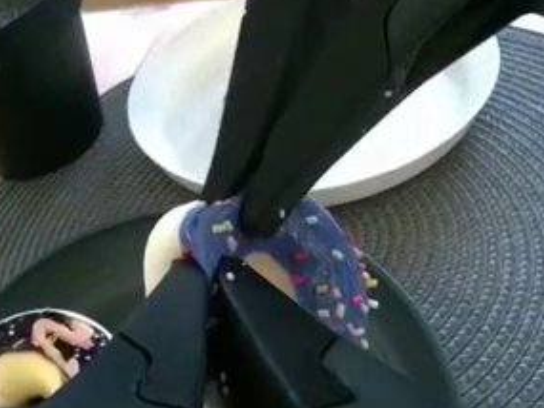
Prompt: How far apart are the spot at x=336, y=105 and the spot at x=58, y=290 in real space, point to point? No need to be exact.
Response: 20 centimeters

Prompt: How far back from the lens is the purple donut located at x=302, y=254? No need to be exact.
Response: Estimated at 12 centimeters.

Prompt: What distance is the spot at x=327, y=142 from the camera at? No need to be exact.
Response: 11 centimeters or so.

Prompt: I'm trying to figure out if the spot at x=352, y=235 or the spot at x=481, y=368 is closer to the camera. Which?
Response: The nearer one is the spot at x=481, y=368.

